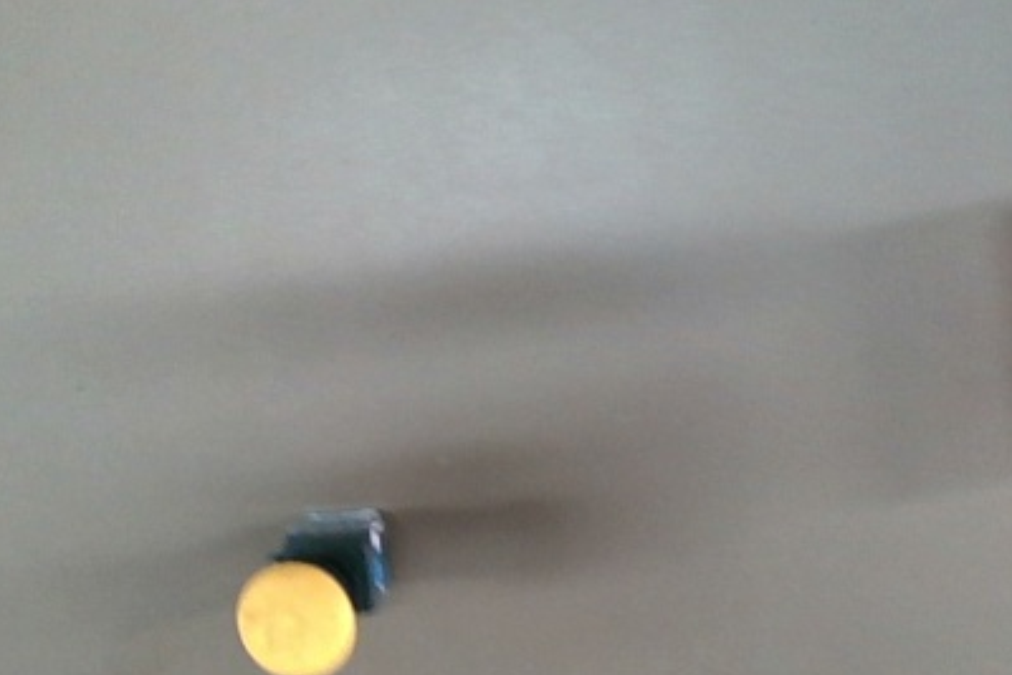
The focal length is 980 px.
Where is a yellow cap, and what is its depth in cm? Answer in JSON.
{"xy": [297, 615], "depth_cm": 31.5}
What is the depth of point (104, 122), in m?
0.37
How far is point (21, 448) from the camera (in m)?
0.39
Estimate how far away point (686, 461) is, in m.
0.39
